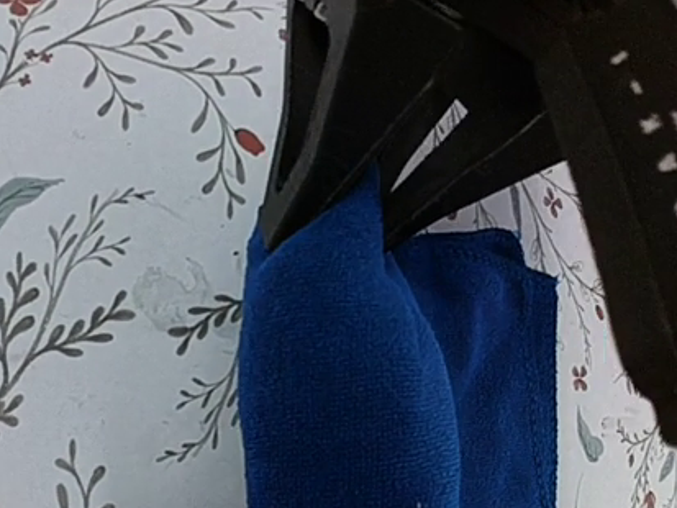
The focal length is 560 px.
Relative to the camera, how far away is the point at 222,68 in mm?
185

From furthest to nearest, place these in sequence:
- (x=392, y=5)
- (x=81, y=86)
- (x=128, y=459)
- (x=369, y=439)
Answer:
1. (x=81, y=86)
2. (x=128, y=459)
3. (x=369, y=439)
4. (x=392, y=5)

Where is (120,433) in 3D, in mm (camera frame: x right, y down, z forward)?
(-58, 47, 135)

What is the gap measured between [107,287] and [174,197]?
35mm

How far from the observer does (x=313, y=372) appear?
0.117m

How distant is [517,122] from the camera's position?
0.113m

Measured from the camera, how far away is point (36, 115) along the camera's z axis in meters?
0.148

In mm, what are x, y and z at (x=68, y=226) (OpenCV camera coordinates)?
(-76, -8, 144)

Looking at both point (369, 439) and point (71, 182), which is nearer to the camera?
point (369, 439)

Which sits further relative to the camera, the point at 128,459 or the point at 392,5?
the point at 128,459

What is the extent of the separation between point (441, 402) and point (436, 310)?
6.3 centimetres

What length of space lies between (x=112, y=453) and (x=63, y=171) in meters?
0.081

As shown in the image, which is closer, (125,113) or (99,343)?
(99,343)

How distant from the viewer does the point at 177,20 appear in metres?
0.182

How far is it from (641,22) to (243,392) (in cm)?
11.2

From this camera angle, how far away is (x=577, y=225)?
260 mm

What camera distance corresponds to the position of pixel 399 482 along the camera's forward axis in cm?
10.7

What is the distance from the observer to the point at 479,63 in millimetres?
125

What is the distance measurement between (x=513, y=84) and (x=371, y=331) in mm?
63

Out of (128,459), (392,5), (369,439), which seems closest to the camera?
(392,5)

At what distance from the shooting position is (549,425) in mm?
200

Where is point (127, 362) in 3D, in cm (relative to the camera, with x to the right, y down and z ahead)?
(-5.7, 2.9, 14.2)

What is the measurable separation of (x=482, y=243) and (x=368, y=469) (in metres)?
0.109
